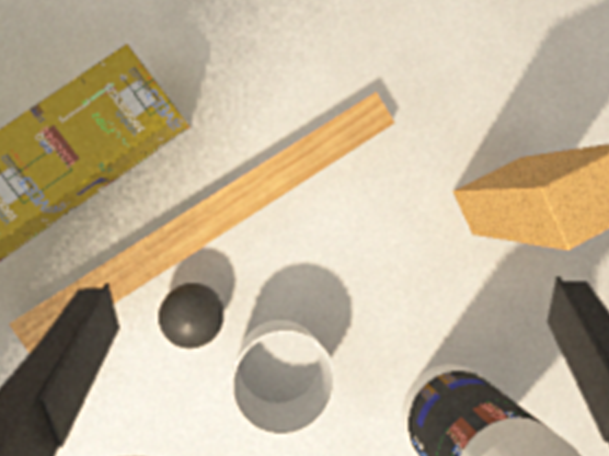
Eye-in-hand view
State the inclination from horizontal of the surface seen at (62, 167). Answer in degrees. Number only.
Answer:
0
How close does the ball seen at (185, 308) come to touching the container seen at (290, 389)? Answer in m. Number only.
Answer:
0.016
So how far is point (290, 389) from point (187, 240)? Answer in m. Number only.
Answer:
0.118
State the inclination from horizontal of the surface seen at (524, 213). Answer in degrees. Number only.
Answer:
90
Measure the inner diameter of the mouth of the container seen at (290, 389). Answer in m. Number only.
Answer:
0.058
